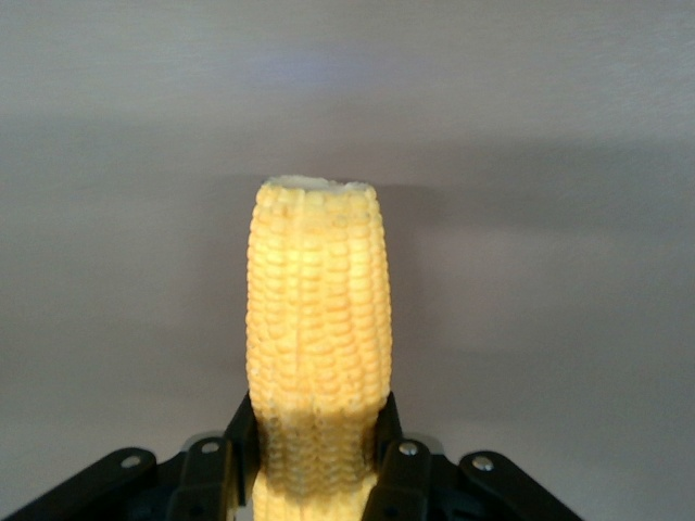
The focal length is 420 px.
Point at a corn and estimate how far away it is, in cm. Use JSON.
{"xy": [319, 297], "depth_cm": 11.2}
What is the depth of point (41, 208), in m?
0.171
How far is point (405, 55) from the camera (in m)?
0.144
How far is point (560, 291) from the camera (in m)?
0.168
